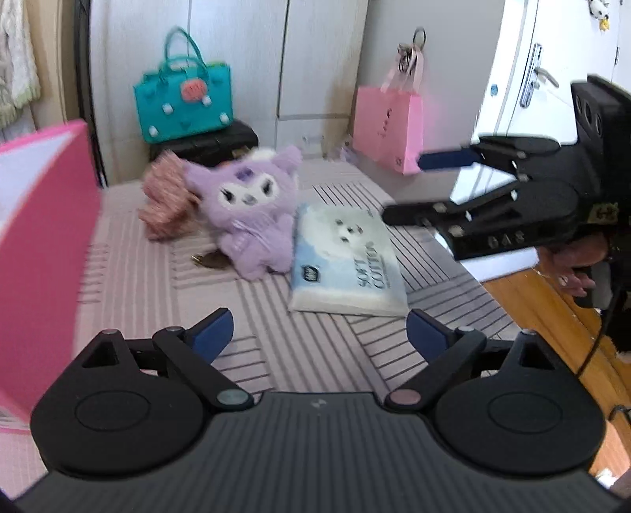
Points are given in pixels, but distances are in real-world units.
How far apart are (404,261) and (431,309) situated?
2.51 inches

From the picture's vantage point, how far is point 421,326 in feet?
0.374

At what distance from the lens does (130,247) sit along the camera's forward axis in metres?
0.249

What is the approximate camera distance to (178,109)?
73.3cm

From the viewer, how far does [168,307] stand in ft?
0.677

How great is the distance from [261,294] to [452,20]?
925mm

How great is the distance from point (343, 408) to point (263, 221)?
0.193 m

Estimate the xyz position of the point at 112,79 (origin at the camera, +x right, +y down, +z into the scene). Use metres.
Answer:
(-0.680, -0.545, 0.683)

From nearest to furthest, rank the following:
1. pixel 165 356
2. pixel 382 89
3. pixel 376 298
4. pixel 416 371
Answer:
pixel 165 356 < pixel 416 371 < pixel 376 298 < pixel 382 89

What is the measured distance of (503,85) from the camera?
1.978 feet

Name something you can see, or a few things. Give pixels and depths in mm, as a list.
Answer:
- purple plush toy [247, 213]: 229 mm
- striped pink bed cover [130, 284]: 215 mm

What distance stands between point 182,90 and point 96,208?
1.929 ft

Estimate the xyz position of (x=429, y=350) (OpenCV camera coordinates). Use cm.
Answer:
(4.6, 4.4, 10.8)

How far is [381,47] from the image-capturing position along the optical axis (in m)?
0.951

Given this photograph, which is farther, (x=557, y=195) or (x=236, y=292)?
(x=236, y=292)

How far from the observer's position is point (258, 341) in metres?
0.198

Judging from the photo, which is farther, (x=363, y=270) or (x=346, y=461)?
(x=363, y=270)

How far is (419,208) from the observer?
7.13 inches
